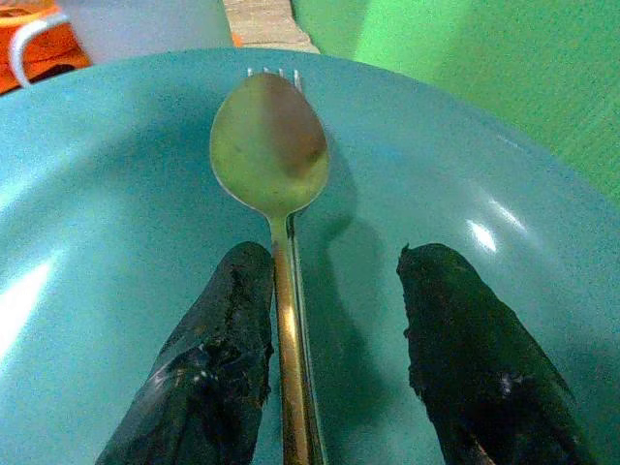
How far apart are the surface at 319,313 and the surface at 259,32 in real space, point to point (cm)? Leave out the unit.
27.1

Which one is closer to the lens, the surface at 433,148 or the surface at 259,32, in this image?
surface at 433,148

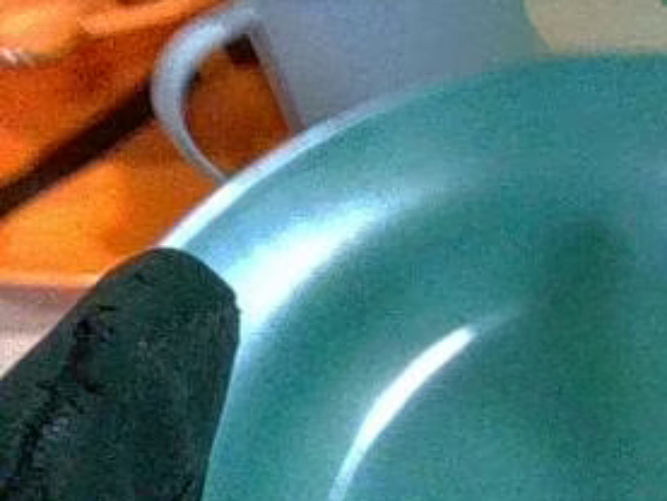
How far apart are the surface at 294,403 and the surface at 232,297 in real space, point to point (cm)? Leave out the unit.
7.7

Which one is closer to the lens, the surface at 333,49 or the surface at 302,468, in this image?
surface at 302,468

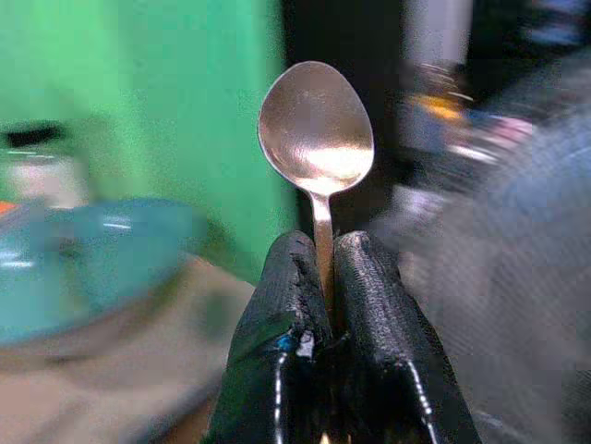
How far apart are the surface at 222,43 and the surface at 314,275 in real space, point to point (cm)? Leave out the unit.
26.6

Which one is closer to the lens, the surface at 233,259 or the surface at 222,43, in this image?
surface at 222,43

